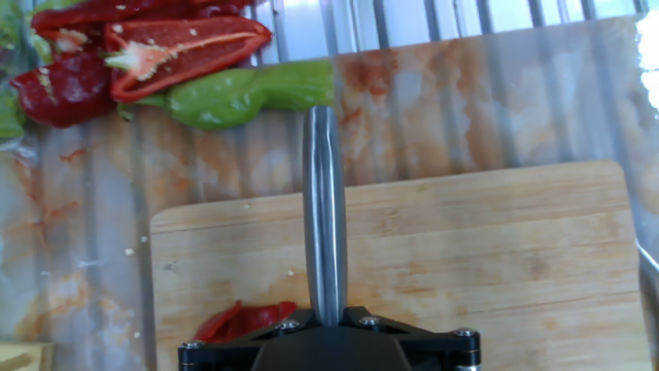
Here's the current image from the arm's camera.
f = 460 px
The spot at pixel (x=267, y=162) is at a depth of 359 mm.
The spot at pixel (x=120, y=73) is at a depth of 323 mm.
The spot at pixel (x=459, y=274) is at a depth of 325 mm.
